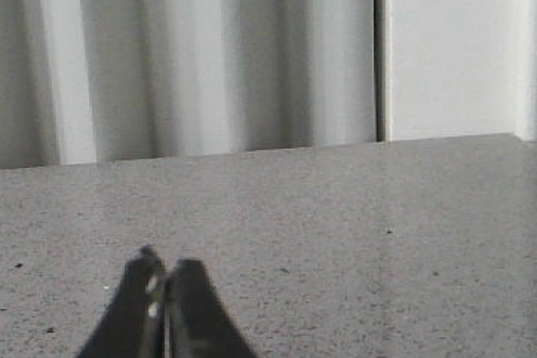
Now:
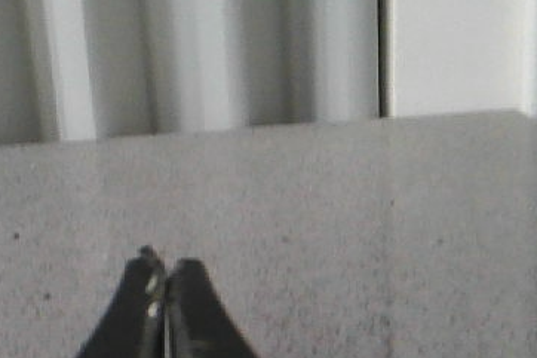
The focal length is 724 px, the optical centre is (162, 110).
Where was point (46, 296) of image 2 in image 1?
[50, 330]
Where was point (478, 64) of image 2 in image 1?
[473, 89]
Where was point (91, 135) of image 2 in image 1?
[91, 160]
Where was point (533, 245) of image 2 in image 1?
[527, 278]
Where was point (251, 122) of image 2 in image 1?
[250, 148]
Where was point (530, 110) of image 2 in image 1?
[524, 135]
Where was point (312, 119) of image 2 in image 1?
[310, 144]
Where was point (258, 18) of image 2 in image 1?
[257, 44]
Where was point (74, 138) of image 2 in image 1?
[75, 163]
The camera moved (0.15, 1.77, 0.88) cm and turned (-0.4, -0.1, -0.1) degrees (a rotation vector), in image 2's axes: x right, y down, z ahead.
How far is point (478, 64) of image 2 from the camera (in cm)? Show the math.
In image 1: (473, 89)
Lens distortion: small
With the camera's turn undone = (473, 89) rotated by (0.4, 0.1, 0.1) degrees = (475, 84)
Disparity in y = 84 - 64 = 20 px
Pixels from centre = 84 - 110 = -26 px
Depth = (focal length * move down - pixels from centre * move ahead) / disparity = (724 * 1.77 - (-26) * 0.88) / 20 = (1281.48 - (-22.88)) / 20 = 1304.36 / 20 = 65.2 cm
